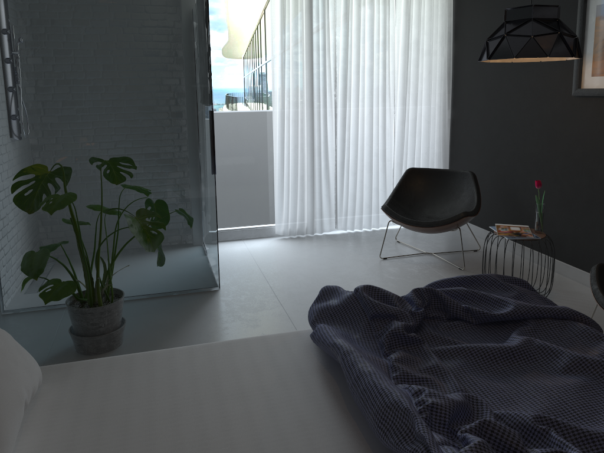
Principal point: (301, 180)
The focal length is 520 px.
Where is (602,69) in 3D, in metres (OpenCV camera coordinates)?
(2.00, -0.73, 3.46)

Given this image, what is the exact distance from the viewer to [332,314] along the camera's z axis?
1.97 m

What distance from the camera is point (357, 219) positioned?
520cm

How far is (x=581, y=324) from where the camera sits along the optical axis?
1801 millimetres

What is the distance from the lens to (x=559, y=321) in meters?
1.84

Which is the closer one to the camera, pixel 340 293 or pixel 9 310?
pixel 340 293

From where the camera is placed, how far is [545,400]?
1.48 m

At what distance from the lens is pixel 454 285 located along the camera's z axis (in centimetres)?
215

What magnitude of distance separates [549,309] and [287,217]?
10.8 feet

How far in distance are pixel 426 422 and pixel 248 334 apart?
73.3 inches

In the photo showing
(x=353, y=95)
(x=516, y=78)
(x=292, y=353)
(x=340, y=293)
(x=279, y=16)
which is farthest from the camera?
(x=353, y=95)

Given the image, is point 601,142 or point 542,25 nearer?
point 542,25

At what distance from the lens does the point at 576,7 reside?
144 inches

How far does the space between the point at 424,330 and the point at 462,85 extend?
3671 millimetres

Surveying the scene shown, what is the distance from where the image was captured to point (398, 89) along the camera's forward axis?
5123 mm

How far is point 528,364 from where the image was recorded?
5.42 ft

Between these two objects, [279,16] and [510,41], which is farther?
[279,16]

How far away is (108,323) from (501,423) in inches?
86.7

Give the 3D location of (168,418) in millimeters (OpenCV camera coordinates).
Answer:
(-401, 716, 1565)

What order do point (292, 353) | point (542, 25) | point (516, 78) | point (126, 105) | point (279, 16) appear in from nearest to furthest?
1. point (292, 353)
2. point (542, 25)
3. point (126, 105)
4. point (516, 78)
5. point (279, 16)

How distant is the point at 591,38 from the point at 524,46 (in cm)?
83

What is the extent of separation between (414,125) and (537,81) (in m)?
1.33

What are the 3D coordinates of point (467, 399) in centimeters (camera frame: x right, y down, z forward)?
(46, 61, 145)
